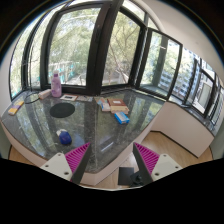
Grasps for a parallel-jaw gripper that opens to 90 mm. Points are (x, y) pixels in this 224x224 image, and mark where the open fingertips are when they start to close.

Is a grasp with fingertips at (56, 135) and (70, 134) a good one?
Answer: Yes

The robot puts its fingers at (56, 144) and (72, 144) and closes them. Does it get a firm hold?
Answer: No

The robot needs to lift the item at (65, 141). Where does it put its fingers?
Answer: [[57, 139], [70, 134]]

